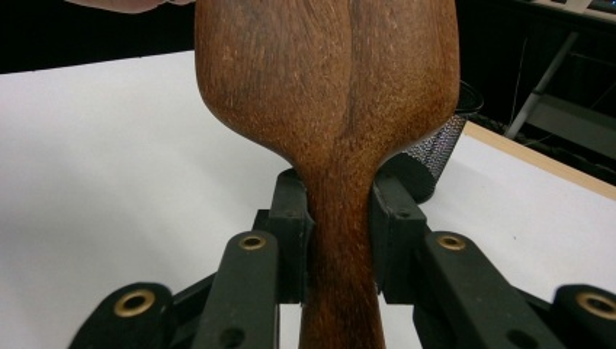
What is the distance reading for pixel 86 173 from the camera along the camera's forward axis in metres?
0.260

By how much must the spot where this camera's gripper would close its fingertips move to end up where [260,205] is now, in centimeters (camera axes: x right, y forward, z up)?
(-4.7, 14.7, -1.9)

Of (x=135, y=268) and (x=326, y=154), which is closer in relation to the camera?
(x=326, y=154)

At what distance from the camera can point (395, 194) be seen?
80 millimetres

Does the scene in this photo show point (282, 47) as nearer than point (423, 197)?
Yes

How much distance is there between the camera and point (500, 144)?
17.39 inches

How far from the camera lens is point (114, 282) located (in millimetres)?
190

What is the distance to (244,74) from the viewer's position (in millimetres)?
78

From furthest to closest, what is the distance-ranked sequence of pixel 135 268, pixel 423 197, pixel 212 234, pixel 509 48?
pixel 509 48 → pixel 423 197 → pixel 212 234 → pixel 135 268

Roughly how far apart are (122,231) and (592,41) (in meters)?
1.922

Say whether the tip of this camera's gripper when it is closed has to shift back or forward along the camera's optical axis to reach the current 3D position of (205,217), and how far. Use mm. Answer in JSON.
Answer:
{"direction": "forward", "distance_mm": 129}

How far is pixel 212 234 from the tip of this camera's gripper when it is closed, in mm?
146

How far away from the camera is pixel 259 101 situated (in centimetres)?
7.8

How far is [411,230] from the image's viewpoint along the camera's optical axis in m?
0.068

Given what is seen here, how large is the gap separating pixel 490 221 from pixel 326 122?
0.265 metres

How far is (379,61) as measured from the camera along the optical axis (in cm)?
8.0

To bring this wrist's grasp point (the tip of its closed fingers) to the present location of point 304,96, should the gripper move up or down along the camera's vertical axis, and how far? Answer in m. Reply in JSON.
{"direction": "up", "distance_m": 0.026}

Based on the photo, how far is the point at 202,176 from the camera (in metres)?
0.277

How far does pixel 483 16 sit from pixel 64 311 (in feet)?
6.093

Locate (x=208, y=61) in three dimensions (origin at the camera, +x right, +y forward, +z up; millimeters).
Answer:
(-24, 78, 28)

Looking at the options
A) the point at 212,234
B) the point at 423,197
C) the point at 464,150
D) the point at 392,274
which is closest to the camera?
the point at 392,274

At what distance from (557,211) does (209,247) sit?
325 millimetres

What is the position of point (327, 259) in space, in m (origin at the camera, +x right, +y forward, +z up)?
(0.005, 0.079, -0.021)

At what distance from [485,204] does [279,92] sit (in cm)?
29.0

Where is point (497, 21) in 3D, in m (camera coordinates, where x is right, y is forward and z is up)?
(0.911, 1.499, 0.732)

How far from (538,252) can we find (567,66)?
5.608 feet
